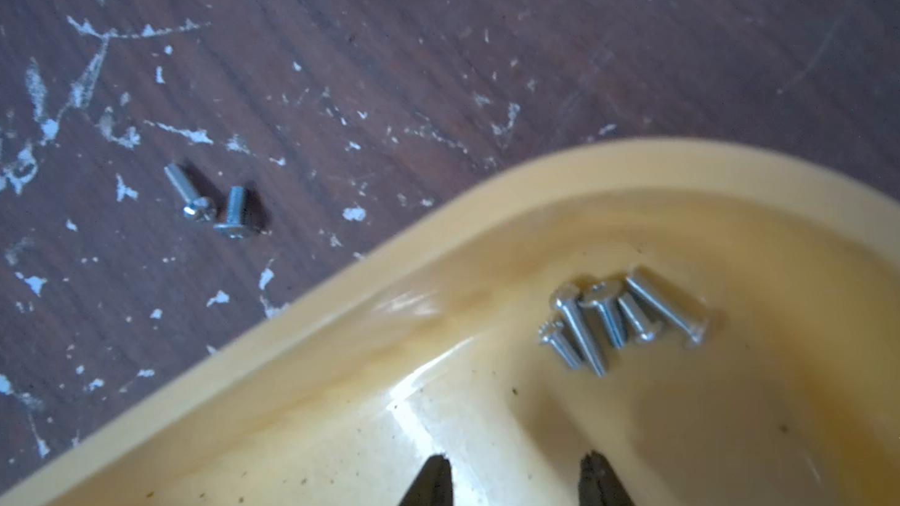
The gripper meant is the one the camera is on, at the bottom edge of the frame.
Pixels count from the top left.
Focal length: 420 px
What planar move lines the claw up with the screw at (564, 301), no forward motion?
right: 1.5 centimeters / up: 2.6 centimeters

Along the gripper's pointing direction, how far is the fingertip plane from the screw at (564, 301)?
roughly 3.3 centimeters

